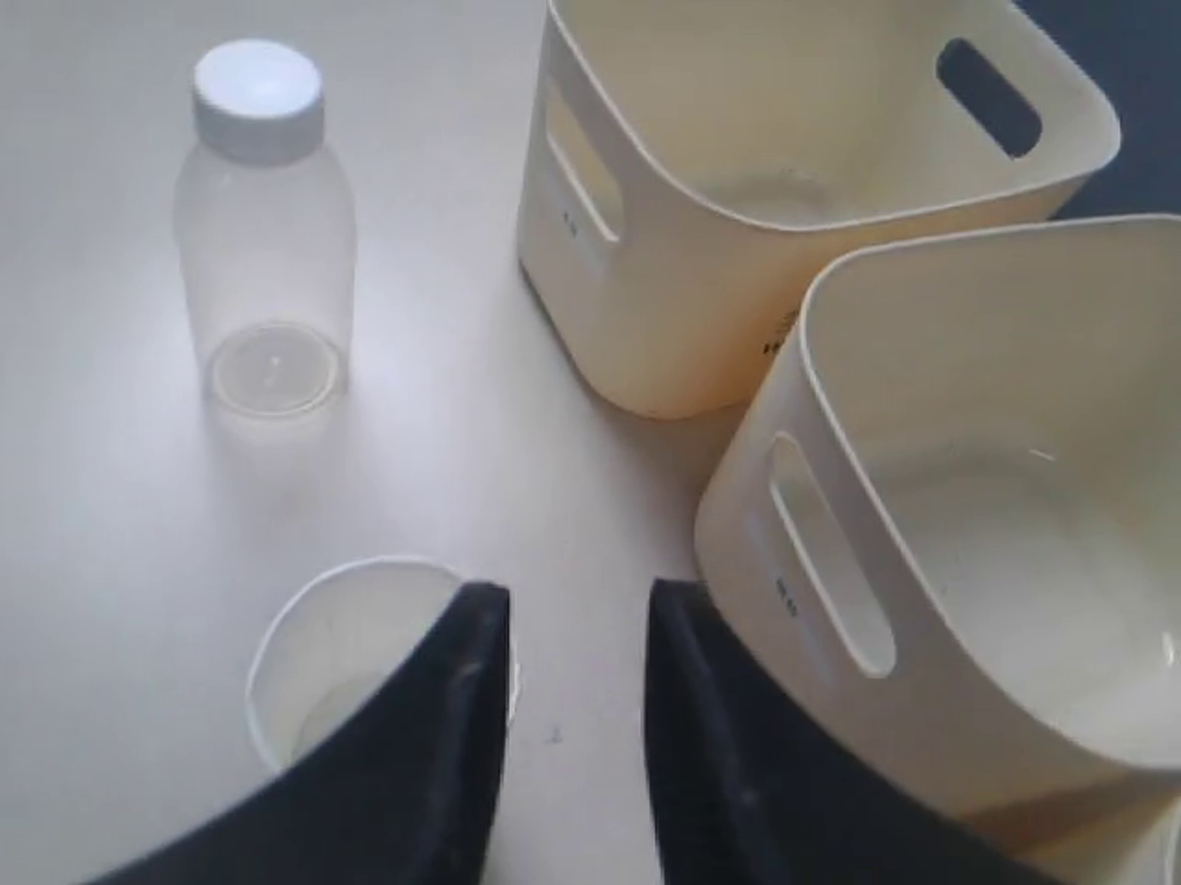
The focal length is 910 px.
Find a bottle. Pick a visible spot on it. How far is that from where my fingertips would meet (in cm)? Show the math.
Where the fingertips would meet: at (583, 646), depth ≈ 12.0 cm
Bottle: at (264, 198), depth ≈ 28.8 cm
Ahead = object depth − fingertip depth = 28.8 − 12.0 = 16.8 cm
Right of the fingertips ≈ -10.1 cm
Down from the fingertips ≈ -9.7 cm
Total distance = √(ahead² + right² + down²) = √(16.8² + (-10.1)² + (-9.7)²) = 21.9 cm
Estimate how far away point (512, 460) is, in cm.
40.0
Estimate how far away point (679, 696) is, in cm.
9.6
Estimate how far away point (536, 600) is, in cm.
36.5
